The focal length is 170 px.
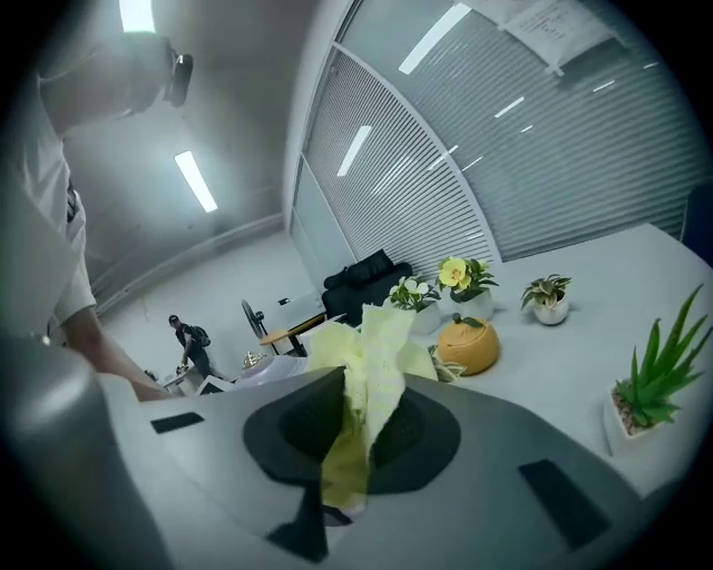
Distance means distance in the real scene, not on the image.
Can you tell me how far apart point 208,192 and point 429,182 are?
2700 millimetres

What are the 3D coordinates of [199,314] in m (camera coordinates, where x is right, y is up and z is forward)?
(-3.038, -0.615, 2.580)

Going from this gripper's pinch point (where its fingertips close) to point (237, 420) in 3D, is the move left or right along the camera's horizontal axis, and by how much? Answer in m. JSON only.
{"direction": "left", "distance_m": 0.034}

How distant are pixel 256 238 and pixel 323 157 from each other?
8.912ft

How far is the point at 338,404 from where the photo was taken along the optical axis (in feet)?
0.287

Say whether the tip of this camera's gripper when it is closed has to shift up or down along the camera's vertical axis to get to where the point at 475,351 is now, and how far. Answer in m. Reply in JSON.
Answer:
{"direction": "down", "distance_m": 0.042}

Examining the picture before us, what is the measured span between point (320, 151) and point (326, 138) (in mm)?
184

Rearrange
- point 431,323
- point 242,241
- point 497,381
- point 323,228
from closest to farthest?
point 497,381 → point 431,323 → point 323,228 → point 242,241

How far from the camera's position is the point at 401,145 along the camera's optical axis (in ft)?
2.223

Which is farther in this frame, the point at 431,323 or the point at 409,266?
the point at 409,266

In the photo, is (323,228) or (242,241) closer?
(323,228)

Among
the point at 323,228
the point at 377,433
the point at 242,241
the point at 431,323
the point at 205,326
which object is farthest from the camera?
the point at 242,241

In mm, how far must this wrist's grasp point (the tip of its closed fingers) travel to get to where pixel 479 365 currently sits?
216

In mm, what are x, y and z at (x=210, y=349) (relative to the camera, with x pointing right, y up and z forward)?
(-2829, -1289, 2559)

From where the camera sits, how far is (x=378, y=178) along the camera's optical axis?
0.909 meters

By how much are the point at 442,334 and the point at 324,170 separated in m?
1.601

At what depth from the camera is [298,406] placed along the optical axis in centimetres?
6.0

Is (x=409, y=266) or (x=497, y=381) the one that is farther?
(x=409, y=266)

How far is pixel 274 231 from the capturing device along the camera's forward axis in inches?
134.75

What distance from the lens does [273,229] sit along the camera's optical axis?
11.208 ft

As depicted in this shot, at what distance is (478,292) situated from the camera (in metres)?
0.292

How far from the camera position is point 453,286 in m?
0.294

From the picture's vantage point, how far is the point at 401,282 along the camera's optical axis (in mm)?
415

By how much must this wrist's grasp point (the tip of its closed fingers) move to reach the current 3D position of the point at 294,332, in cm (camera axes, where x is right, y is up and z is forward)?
(-58.2, -42.9, 145.5)

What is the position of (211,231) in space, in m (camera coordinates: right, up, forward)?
(-2.786, 1.016, 2.597)

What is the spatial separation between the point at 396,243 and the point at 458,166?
0.572 metres

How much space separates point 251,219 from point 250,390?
380.4 centimetres
